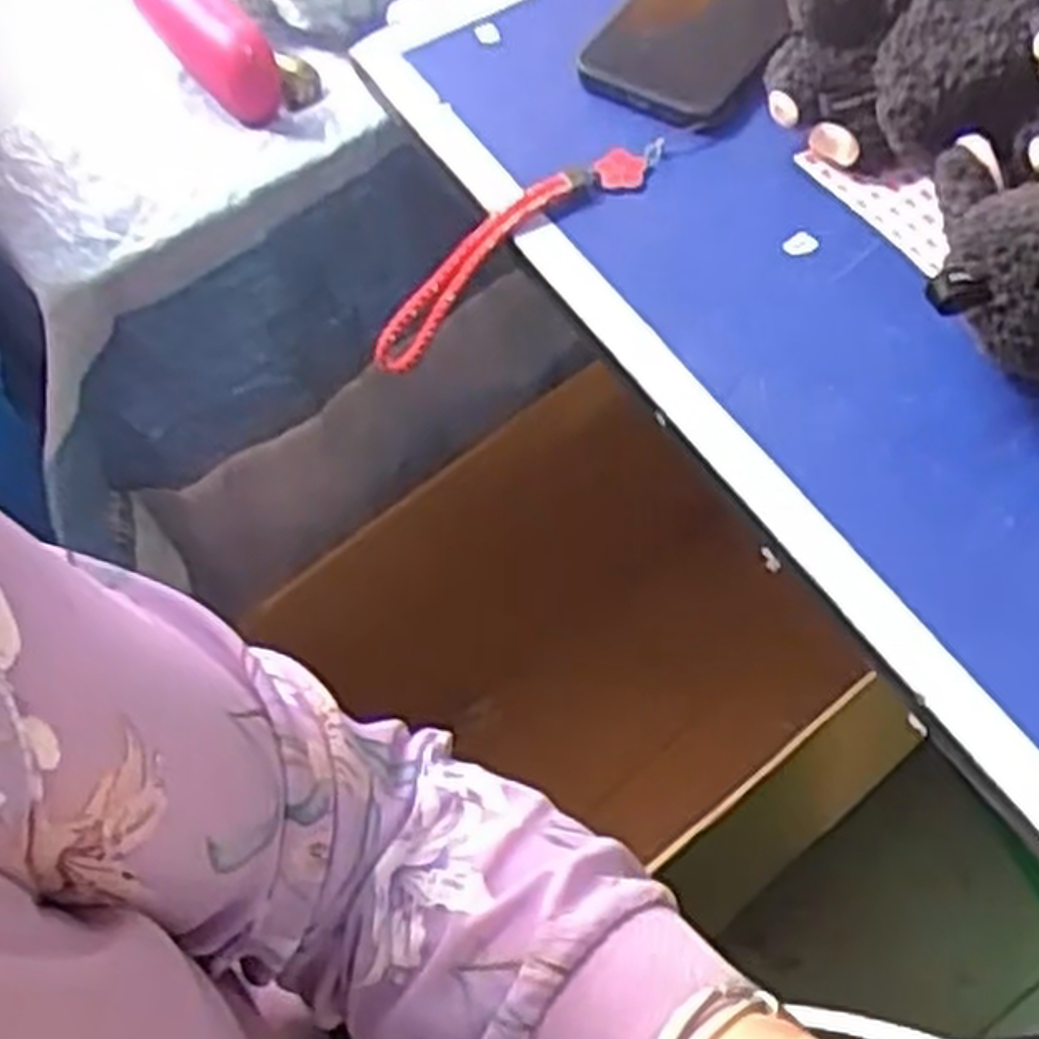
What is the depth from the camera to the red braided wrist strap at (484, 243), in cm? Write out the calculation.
Edge pixels: (374, 365), (661, 141)
Physical size parallel to the image plane ≈ 16.5 cm
Apparent size = sqrt((661 - 374)^2 + (365 - 141)^2) = 364 px
Focal length ≈ 1220 px
Distance from the camera = focal length * physical size / apparent size = 1220 * 16.5 / 364 = 55.3 cm
